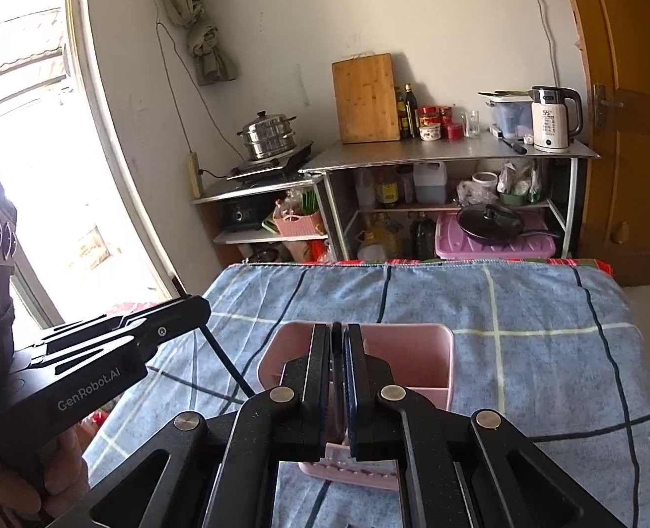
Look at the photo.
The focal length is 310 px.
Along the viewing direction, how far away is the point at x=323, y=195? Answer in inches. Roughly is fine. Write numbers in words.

fifty inches

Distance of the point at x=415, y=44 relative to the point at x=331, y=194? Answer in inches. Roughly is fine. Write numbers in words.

thirty-four inches

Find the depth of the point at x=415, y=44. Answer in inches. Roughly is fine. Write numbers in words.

forty-five inches

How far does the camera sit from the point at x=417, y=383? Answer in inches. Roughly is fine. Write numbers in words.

ten inches

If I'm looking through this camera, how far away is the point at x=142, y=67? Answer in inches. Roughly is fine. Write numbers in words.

forty-two inches

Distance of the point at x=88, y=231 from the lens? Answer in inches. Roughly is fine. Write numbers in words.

one hundred twenty-five inches

